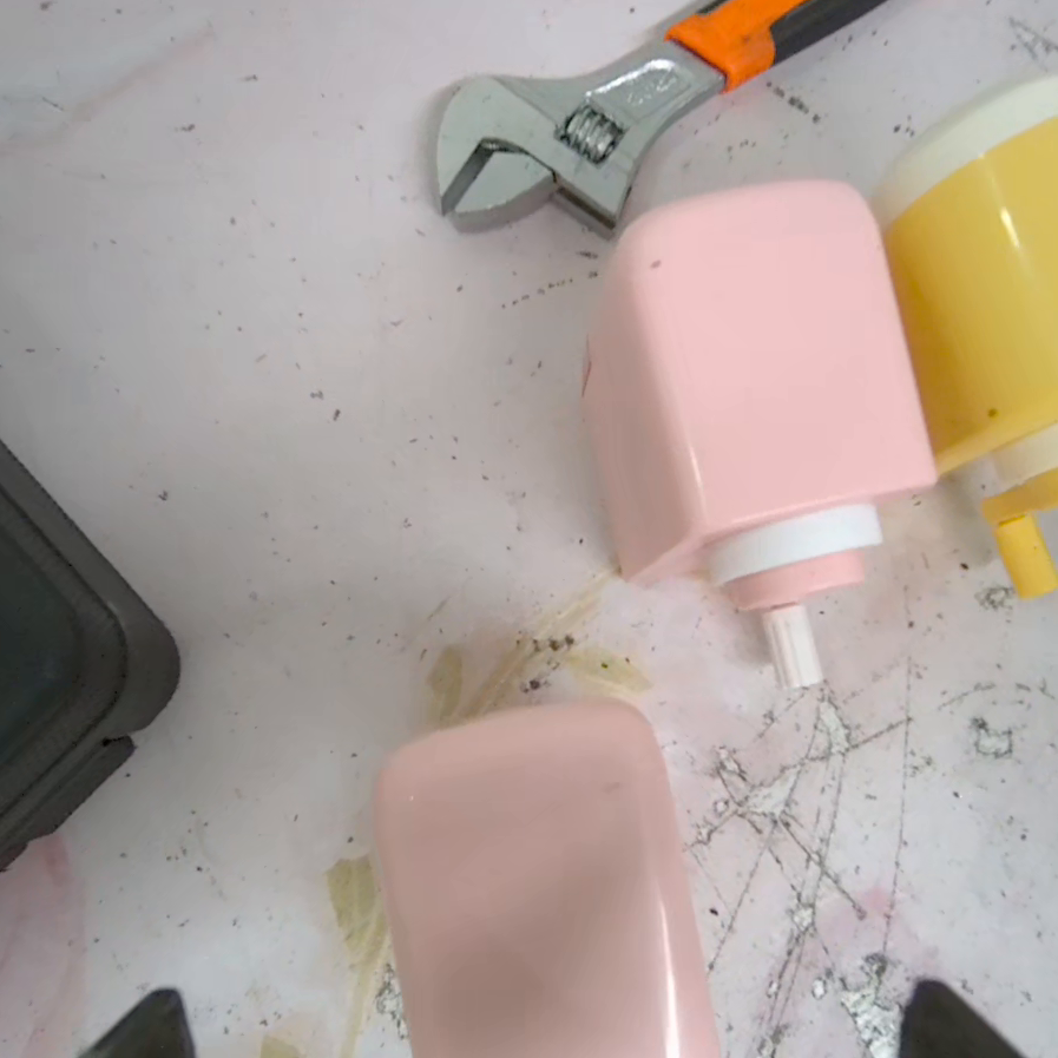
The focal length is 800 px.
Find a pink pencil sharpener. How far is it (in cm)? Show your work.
Position in the image: (540, 938)
Opposite edges: (397, 978), (696, 920)
Size in pixels = sqrt((696 - 397)^2 + (978 - 920)^2) = 305 px
Actual size: about 5.2 cm
Distance from the camera = focal length * actual size / size in pixels = 800 * 5.2 / 305 = 13.6 cm
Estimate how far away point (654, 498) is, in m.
0.17
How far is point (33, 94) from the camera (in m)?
0.23
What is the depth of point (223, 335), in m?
0.22
